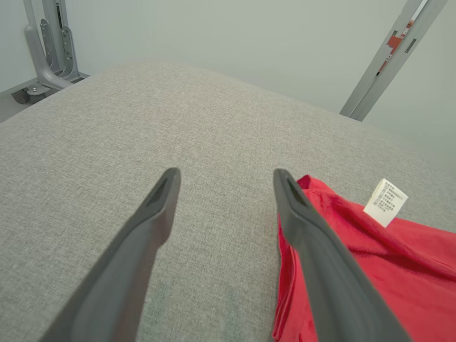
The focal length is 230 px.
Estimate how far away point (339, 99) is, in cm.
68.8
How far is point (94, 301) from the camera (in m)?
0.055
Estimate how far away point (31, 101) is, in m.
0.783
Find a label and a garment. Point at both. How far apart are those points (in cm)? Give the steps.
Label: pixel (387, 200), depth ≈ 17.8 cm
Garment: pixel (444, 274), depth ≈ 18.3 cm
Gap across the image ≈ 8.6 cm
Depth gap = 18.3 − 17.8 = 0.5 cm
Straight-line distance = √(gap across the image² + depth gap²) = √(8.6² + 0.5²) = 8.6 cm
